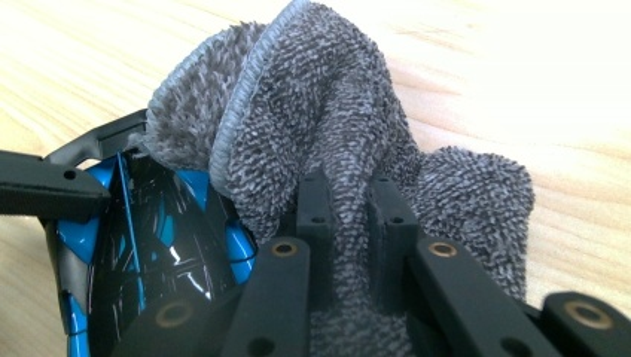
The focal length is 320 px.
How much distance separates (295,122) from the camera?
3.30 inches

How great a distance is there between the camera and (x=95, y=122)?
160 millimetres

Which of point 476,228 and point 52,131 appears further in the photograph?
point 52,131

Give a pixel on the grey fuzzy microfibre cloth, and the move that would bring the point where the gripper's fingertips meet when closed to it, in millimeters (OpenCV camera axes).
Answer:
[335, 134], offset (-3, -18, -28)

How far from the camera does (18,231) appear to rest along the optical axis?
137 mm

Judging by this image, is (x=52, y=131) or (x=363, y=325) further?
(x=52, y=131)

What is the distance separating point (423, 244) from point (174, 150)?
0.214 ft

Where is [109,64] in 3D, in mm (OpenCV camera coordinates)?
(-113, -62, 176)

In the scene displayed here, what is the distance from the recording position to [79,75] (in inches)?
6.85

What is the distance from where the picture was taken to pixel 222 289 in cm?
8.1

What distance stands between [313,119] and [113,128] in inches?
3.14

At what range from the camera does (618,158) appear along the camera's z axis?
133mm

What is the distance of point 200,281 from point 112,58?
6.24 inches

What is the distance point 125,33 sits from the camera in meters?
0.186

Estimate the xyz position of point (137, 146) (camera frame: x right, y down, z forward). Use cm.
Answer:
(-6.3, -1.1, 11.5)

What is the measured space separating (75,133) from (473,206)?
0.585 ft

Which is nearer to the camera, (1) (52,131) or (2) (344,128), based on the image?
(2) (344,128)

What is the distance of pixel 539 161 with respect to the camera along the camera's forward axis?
135mm
